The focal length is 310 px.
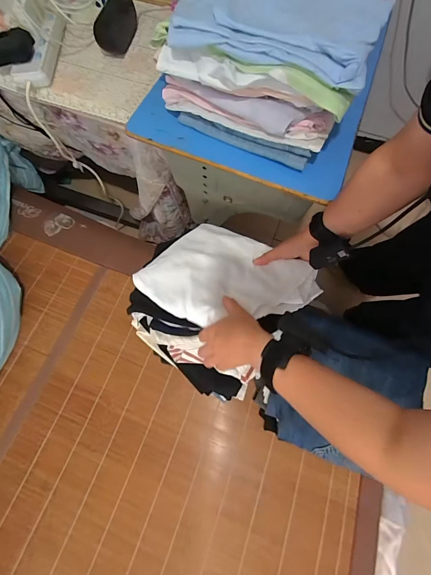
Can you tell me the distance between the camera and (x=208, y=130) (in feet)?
1.685

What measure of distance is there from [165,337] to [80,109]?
486 mm

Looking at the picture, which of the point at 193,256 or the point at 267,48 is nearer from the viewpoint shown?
the point at 267,48

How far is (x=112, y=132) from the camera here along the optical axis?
661 mm

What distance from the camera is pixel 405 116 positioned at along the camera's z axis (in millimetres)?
1214

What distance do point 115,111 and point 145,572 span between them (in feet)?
2.839

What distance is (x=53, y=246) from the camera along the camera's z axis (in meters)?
0.845

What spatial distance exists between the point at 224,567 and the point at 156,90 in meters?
0.899

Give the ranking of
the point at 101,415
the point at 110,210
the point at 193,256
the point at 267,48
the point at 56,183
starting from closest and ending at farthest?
1. the point at 267,48
2. the point at 193,256
3. the point at 101,415
4. the point at 110,210
5. the point at 56,183

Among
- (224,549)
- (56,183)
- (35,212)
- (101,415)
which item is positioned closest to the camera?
(224,549)

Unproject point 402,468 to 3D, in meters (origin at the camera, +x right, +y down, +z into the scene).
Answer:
(0.159, 0.146, 0.287)

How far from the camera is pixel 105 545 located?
0.672m

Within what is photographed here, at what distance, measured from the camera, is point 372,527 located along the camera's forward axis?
0.667 meters

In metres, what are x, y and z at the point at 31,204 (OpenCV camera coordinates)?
(-0.537, -0.256, 0.889)

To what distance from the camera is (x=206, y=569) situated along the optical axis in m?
0.658

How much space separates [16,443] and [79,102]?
72.6cm

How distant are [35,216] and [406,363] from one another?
3.184 ft

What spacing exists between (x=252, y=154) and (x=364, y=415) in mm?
419

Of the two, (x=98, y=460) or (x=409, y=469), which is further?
(x=98, y=460)

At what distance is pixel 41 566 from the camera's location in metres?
0.671

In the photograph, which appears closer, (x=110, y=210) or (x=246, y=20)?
(x=246, y=20)

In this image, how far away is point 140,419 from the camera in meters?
0.736

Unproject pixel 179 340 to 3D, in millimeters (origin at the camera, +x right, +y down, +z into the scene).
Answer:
(-63, 83, 583)
